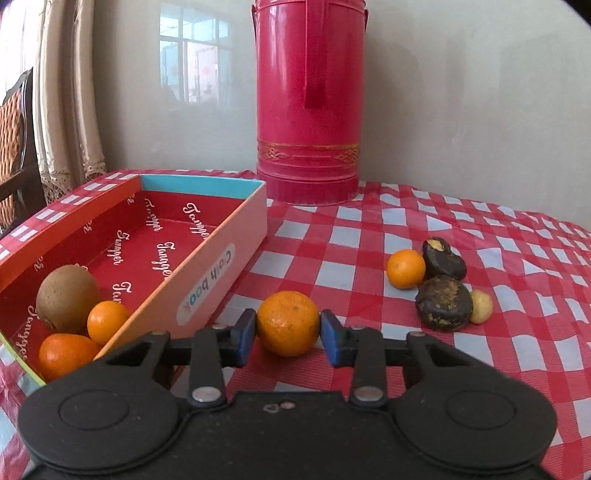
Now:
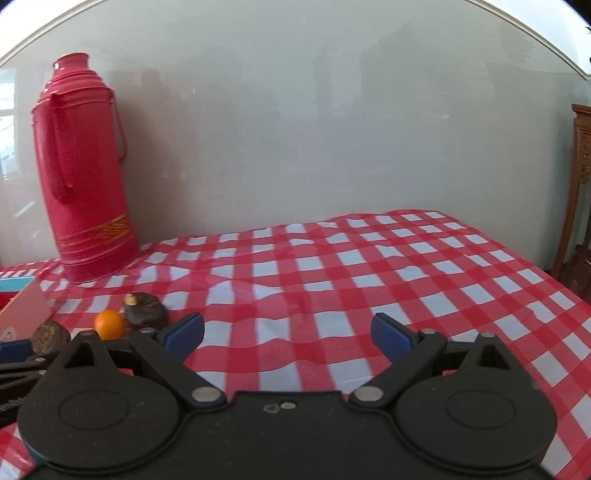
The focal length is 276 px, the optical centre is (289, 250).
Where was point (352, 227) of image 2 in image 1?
[548, 226]
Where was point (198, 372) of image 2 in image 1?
[516, 335]
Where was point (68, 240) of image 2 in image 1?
[294, 149]
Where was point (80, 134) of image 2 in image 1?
[343, 39]
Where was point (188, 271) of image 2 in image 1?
[450, 226]
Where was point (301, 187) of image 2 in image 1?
[513, 174]
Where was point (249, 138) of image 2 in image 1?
[483, 111]
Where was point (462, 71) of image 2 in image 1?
out of view
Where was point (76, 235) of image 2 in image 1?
[310, 147]
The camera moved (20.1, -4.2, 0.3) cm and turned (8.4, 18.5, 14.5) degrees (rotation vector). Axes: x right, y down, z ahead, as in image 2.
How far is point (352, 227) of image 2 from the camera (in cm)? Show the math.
Same point in image 1: (548, 226)
Lens distortion: too large to triangulate
Depth: about 43.8 cm
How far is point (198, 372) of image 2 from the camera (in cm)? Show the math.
Same point in image 1: (516, 335)
Lens distortion: too large to triangulate
Depth: about 18.7 cm
